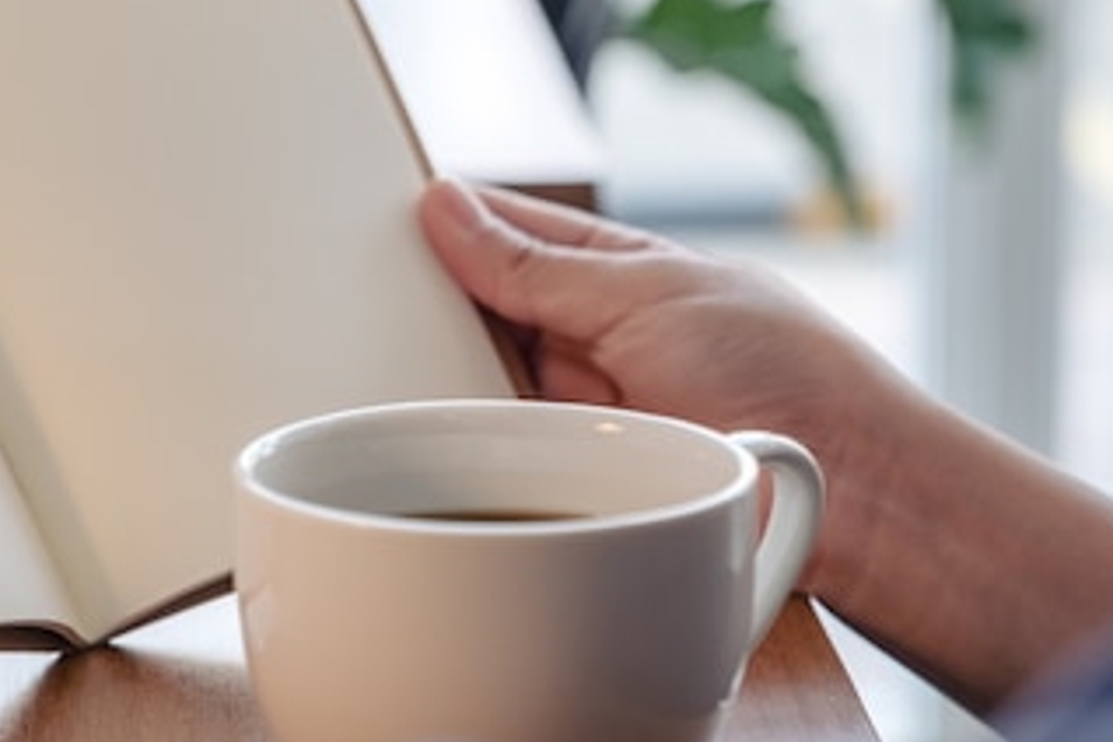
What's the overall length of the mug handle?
0.049 m

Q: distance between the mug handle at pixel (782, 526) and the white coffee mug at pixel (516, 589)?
0.097 m

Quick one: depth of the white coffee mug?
0.960 m

